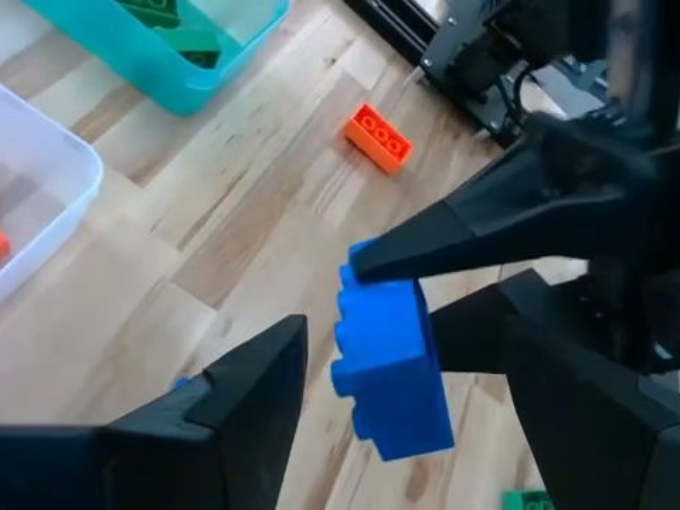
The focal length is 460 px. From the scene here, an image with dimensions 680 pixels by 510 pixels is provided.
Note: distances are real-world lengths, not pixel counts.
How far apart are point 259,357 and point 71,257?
0.261m

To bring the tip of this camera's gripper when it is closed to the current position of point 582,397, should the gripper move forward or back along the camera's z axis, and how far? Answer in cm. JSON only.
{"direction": "back", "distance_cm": 3.6}

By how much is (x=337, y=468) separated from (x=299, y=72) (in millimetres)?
346

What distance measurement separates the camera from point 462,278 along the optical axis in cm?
45.1

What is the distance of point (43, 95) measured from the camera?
1.044 feet

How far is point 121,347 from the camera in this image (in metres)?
0.289

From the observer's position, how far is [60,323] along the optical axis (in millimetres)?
278

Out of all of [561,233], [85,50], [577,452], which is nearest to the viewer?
[577,452]

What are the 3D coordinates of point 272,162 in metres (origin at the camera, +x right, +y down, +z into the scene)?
(-0.055, -0.077, 0.389)

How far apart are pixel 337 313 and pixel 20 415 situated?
0.208 meters

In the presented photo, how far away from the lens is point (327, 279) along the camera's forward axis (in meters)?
0.375

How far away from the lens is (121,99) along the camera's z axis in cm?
34.4

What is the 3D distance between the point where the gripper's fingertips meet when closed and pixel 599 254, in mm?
70

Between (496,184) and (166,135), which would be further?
(166,135)

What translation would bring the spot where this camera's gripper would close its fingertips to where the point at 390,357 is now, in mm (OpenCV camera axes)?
(-5, 6, 9)

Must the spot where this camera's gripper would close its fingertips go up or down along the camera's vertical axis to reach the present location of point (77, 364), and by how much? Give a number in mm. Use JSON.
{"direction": "down", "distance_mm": 44}

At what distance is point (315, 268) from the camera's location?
373 millimetres

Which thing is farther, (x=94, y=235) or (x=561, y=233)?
(x=94, y=235)

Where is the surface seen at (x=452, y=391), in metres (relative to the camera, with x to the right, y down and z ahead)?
(0.100, 0.120, 0.396)

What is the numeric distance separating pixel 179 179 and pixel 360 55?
0.256 metres

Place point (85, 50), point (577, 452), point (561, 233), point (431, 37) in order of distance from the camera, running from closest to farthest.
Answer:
point (577, 452) → point (561, 233) → point (85, 50) → point (431, 37)

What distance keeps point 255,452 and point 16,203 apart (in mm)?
290

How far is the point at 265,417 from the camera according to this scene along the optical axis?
0.242 feet

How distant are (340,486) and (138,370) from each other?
159mm

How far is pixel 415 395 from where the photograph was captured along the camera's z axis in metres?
0.122

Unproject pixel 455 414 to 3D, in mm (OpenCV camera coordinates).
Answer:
(100, 138, 389)

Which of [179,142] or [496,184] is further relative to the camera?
[179,142]
